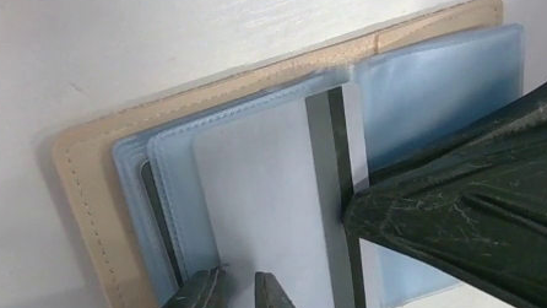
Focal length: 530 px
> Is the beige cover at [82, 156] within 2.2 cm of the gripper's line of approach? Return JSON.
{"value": false}
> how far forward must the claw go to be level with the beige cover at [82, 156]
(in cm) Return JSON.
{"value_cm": 1.5}
